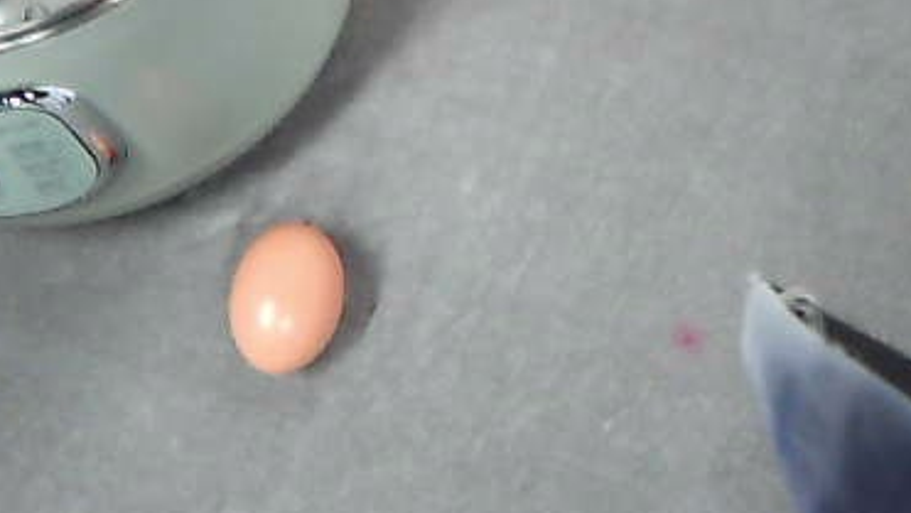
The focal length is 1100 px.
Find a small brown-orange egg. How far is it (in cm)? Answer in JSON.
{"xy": [288, 283], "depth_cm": 40.7}
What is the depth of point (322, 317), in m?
0.408
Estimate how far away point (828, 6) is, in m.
0.474
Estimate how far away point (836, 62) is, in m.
0.460
